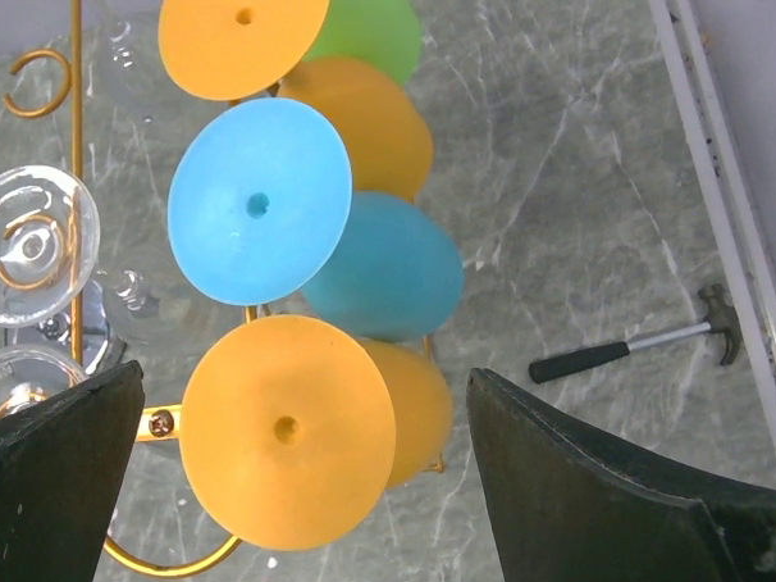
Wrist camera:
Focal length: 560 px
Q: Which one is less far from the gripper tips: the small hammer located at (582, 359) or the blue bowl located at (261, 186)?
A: The blue bowl.
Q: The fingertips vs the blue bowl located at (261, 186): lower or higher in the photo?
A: Lower.
